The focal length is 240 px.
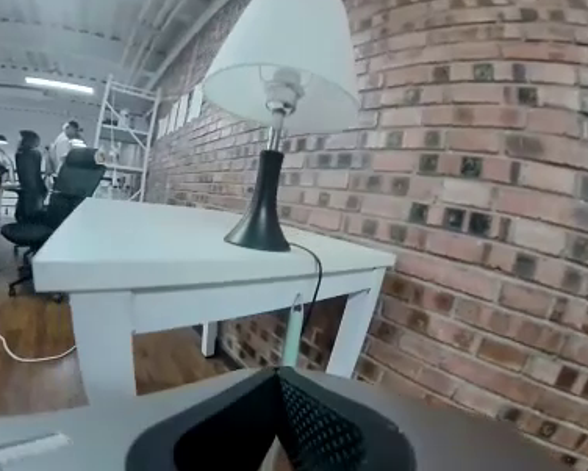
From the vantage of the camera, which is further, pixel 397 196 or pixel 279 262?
pixel 397 196

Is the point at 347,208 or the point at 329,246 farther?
the point at 347,208

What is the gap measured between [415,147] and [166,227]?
57.7cm

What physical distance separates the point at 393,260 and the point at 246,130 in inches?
34.36

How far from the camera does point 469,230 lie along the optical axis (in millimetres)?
445

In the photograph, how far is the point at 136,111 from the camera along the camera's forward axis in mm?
2640

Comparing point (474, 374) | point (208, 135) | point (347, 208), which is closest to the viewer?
point (474, 374)

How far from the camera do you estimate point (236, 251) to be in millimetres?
278

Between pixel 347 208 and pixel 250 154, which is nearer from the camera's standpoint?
pixel 347 208

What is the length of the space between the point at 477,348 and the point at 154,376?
118.4cm

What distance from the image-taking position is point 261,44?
0.677ft

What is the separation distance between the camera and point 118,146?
2303 mm

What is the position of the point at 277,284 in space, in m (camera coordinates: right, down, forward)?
(-0.021, 0.062, 0.292)

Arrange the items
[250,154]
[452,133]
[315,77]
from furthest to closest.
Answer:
[250,154], [452,133], [315,77]

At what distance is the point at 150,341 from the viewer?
42.18 inches

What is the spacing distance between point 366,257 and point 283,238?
0.197 metres

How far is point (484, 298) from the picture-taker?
412mm

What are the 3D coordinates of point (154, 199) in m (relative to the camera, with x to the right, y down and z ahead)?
(-1.407, -0.382, 2.124)

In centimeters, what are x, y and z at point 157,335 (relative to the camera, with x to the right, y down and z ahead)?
(-78.4, 57.1, 114.2)

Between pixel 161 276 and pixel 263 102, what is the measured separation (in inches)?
10.41

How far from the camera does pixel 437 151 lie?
0.497m

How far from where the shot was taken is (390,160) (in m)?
0.579

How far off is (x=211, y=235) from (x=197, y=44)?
2265mm
